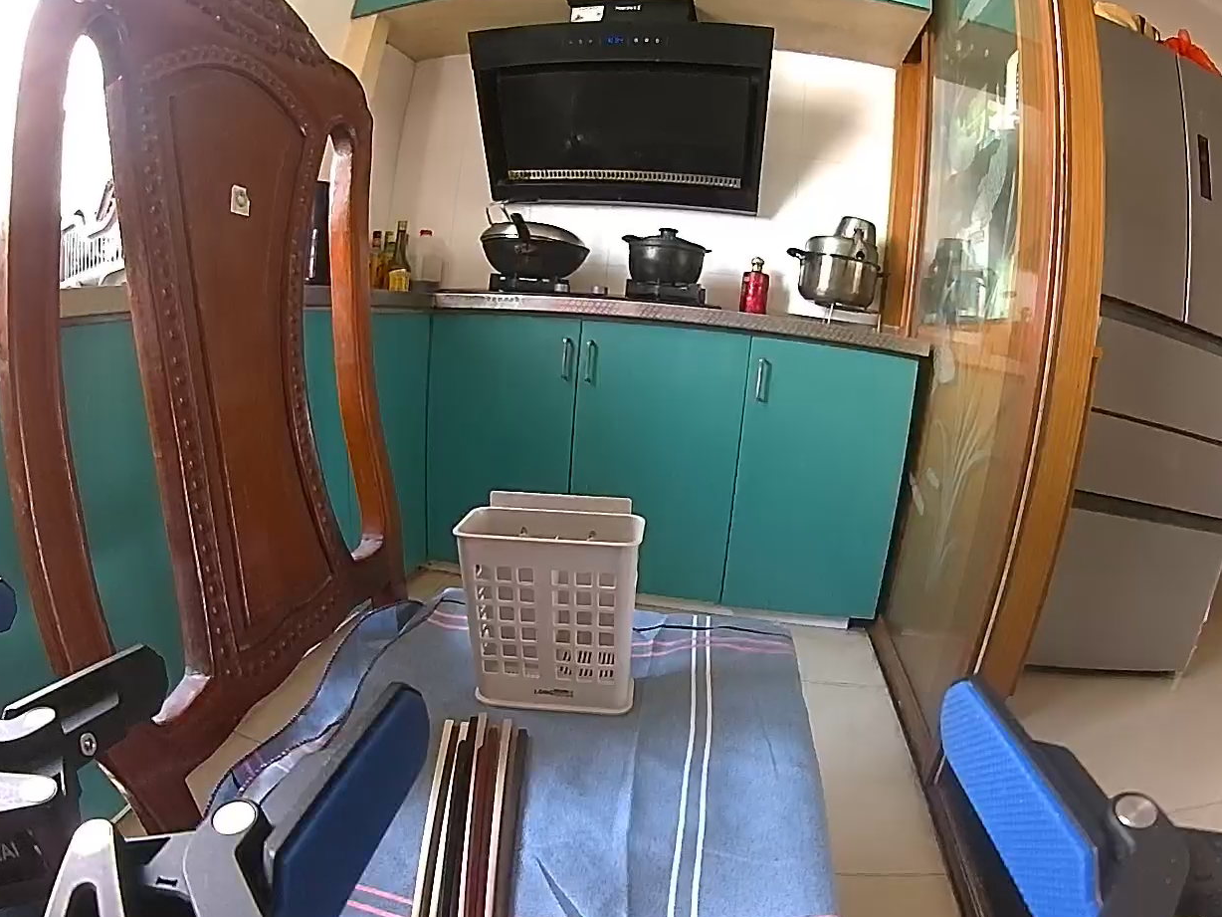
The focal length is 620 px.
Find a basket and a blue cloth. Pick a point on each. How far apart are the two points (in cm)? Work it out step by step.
Basket: pixel (545, 567), depth ~ 45.2 cm
Blue cloth: pixel (673, 822), depth ~ 37.0 cm
Difference in the image plane ~ 19.1 cm
Depth difference = 45.2 - 37.0 = 8.2 cm
Distance = sqrt(difference in the image plane**2 + depth difference**2) = sqrt(19.1**2 + 8.2**2) = 20.8 cm
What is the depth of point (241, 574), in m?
0.34
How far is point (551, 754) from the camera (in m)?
0.43
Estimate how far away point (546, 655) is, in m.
0.48
